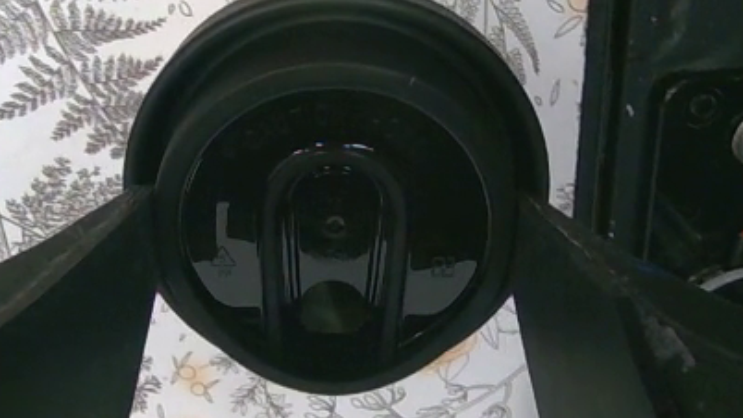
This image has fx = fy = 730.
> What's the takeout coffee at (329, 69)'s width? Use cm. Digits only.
8.2
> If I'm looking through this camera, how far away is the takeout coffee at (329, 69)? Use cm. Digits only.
12.3
